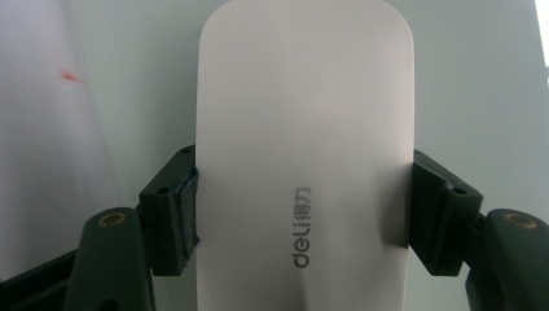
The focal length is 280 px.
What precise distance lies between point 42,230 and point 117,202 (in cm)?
2.6

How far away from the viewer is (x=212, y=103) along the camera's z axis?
8.2cm

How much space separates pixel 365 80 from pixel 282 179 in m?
0.037

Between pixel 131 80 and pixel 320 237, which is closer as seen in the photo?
pixel 320 237

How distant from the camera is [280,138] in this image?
0.268 feet

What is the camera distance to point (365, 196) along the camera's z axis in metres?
0.083

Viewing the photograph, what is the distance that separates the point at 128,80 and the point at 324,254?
0.107m

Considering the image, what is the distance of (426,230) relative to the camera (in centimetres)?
7.9

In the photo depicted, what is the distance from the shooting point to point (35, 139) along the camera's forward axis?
9.3 centimetres

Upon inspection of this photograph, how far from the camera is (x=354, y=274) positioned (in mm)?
84

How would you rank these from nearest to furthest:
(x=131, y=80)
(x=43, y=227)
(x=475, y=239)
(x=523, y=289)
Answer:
1. (x=523, y=289)
2. (x=475, y=239)
3. (x=43, y=227)
4. (x=131, y=80)

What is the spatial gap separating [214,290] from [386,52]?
88mm

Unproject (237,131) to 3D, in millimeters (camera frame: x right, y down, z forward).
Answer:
(-11, -7, 82)

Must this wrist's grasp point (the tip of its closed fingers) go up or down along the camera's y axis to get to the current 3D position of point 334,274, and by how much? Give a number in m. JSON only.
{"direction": "down", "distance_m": 0.029}

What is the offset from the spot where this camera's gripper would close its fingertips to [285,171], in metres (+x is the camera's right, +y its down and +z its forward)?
(-0.005, -0.002, -0.030)

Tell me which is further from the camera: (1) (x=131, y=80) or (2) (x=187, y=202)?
(1) (x=131, y=80)

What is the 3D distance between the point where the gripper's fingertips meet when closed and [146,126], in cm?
7.0

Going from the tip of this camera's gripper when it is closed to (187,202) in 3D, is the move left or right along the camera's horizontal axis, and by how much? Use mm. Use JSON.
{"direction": "left", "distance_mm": 32}

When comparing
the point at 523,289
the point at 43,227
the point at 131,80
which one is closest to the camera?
the point at 523,289

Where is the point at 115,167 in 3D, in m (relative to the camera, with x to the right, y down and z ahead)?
(-0.062, 0.005, 0.110)

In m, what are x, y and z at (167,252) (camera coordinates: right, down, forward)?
(-0.027, 0.025, 0.072)

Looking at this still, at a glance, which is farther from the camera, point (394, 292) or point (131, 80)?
point (131, 80)

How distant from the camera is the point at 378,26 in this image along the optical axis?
0.081 m

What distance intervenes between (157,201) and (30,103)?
66mm

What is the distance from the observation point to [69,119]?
10.4 cm

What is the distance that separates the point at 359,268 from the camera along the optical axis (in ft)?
0.276

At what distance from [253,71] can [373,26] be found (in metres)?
0.037
